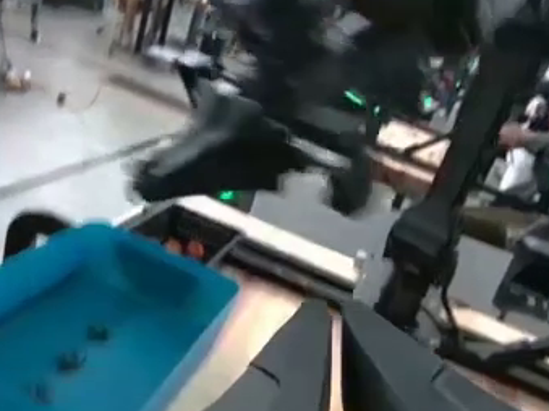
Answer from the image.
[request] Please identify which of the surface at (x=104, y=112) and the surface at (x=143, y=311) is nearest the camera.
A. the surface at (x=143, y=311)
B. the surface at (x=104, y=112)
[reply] A.
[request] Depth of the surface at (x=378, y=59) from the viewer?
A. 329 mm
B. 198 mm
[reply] A.
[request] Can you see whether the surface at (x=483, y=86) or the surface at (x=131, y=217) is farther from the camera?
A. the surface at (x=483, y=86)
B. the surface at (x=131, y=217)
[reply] B.
